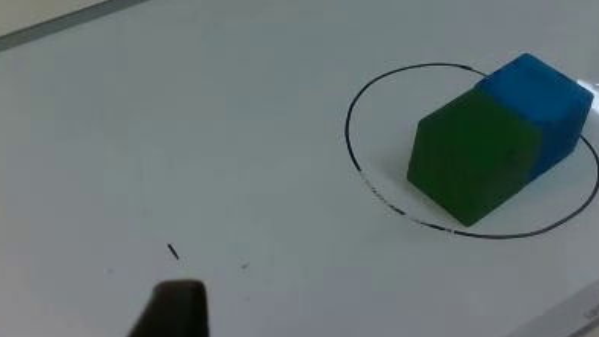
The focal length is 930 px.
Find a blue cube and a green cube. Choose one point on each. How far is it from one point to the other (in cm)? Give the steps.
Blue cube: pixel (528, 87), depth ~ 53.6 cm
Green cube: pixel (474, 151), depth ~ 49.8 cm
Gap across the image ~ 5.3 cm
Depth gap = 53.6 - 49.8 = 3.8 cm
Total distance = sqrt(gap across the image**2 + depth gap**2) = sqrt(5.3**2 + 3.8**2) = 6.5 cm
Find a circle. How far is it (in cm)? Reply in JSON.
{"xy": [406, 209], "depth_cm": 53.2}
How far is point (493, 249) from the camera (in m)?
0.511
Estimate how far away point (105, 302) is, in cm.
48.5
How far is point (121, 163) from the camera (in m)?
0.563
